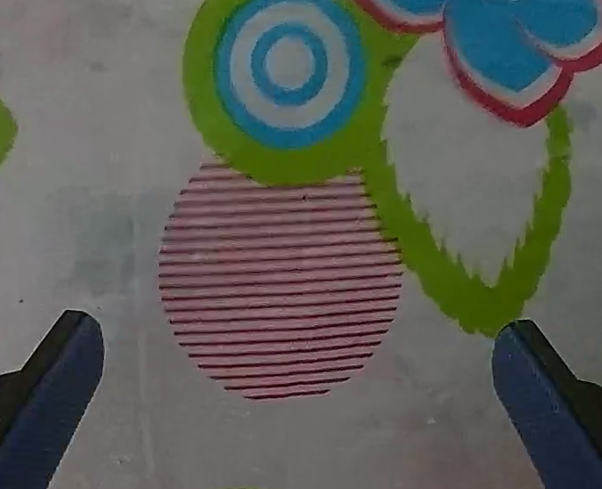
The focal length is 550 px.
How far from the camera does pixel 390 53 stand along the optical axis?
13.1 cm

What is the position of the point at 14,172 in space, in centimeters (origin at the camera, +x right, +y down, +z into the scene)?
(-7.3, -1.7, 12.5)

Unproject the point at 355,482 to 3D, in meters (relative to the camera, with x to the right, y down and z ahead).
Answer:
(0.014, 0.063, 0.135)

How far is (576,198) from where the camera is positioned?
0.136m

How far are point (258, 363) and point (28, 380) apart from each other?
5.8cm

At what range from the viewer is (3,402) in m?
0.080

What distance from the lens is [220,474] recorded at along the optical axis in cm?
13.2

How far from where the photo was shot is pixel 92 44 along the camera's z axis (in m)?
0.125

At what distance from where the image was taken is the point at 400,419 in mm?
135

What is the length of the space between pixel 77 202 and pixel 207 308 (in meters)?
0.041

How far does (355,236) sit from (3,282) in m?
0.091

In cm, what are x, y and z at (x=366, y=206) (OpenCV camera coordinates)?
(1.6, -0.9, 13.2)

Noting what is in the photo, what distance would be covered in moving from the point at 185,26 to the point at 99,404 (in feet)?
0.323

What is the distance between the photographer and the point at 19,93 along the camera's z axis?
0.124 m

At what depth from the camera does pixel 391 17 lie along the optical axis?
5.14 inches

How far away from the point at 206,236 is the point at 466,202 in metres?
0.065

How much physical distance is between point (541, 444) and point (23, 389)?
3.71 inches

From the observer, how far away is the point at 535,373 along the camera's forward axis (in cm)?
9.8
